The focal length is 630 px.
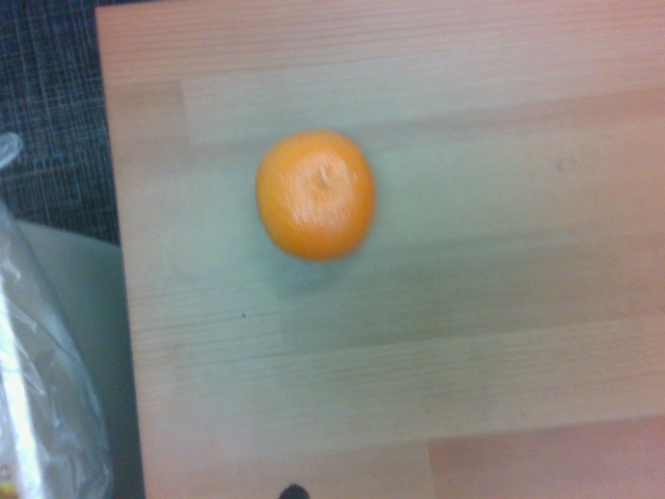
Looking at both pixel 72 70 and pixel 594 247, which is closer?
pixel 594 247

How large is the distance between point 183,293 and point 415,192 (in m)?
0.116

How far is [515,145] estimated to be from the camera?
29.3 cm

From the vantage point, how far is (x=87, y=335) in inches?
18.68

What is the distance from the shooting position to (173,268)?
0.290 meters

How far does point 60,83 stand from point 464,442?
0.606 meters

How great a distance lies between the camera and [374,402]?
287 millimetres

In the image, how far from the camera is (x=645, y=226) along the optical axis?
29.2cm

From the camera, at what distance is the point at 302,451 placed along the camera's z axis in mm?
286

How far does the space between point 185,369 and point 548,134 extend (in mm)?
199

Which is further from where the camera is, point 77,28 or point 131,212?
point 77,28

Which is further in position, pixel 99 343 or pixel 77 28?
pixel 77 28

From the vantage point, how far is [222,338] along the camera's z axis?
28.8 cm

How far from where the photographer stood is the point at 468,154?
0.293 meters

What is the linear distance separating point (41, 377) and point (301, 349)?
180 mm

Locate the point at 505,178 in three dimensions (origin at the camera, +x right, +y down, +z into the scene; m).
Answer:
(0.079, -0.030, 0.293)

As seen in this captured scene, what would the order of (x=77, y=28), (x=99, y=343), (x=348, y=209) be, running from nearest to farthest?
(x=348, y=209)
(x=99, y=343)
(x=77, y=28)

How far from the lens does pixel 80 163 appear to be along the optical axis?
2.300ft

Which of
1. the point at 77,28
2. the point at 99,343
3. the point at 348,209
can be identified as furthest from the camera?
the point at 77,28

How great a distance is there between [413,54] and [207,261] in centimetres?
13.5

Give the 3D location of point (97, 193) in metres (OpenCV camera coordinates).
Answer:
(-0.262, -0.054, 0.702)

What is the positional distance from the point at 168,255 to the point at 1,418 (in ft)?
0.534

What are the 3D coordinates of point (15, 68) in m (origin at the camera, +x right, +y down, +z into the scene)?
(-0.351, -0.192, 0.700)
